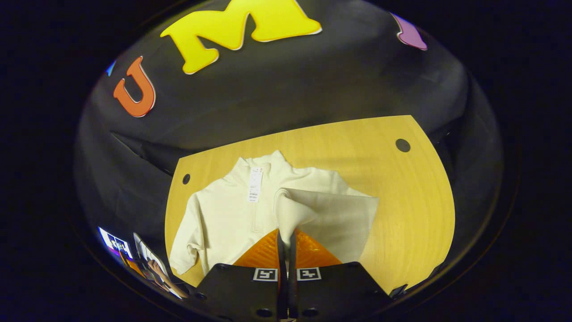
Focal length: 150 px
Input: Checking: how far is the spot at pixel (402,135) from my camera right now? [cm] Just the number.
Output: 39.8
Input: What distance separates the spot at pixel (212,204) from the camera? [cm] Just the number.
Output: 42.3
Input: Find the distance between the spot at pixel (263,67) and the camera. [cm] Just the number.
Output: 29.1
Input: Find the distance between the spot at pixel (338,70) and the camera. [cm] Just the number.
Output: 29.6
Input: How far from the spot at pixel (402,135) is the spot at pixel (338,70)? [cm] Just the number.
Output: 35.5
Input: What depth does the camera see the spot at pixel (291,156) at? [cm] Just the number.
Output: 46.1
